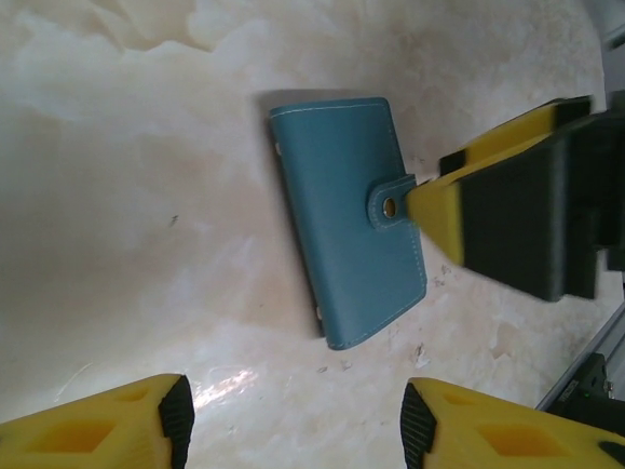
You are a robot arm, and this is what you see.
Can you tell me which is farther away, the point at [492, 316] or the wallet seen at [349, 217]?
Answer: the point at [492, 316]
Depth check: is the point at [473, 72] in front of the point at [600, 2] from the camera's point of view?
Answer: yes
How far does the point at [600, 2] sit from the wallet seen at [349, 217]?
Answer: 56.4 cm
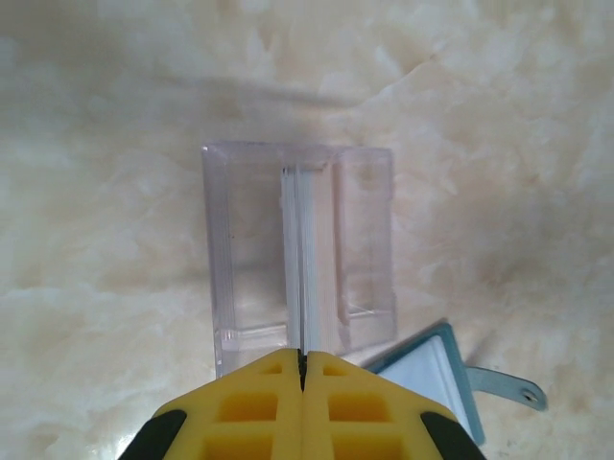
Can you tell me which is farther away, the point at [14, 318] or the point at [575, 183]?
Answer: the point at [575, 183]
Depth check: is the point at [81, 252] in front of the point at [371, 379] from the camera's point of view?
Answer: no
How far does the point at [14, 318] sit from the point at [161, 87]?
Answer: 13.5 cm
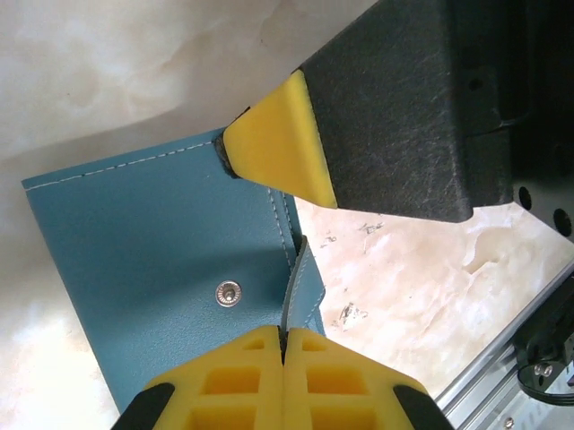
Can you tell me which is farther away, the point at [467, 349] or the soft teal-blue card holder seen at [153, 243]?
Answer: the point at [467, 349]
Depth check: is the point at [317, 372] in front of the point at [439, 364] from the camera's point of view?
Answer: yes
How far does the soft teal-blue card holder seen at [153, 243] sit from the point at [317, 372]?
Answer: 6.7 cm
